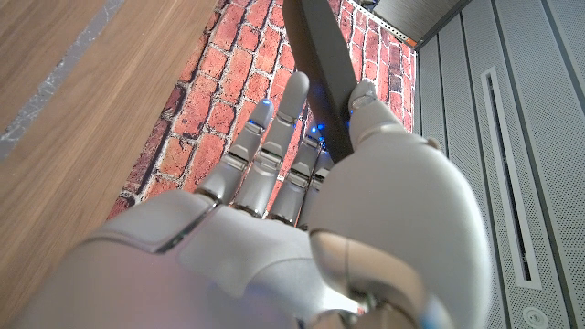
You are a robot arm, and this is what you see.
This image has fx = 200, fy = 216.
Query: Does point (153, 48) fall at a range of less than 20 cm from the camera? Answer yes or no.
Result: No.
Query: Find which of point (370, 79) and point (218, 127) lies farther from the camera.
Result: point (370, 79)
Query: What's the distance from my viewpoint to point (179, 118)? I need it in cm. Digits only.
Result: 51.6
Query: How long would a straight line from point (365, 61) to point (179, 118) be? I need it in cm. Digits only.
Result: 71.2
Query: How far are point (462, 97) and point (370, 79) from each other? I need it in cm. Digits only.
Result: 104.4
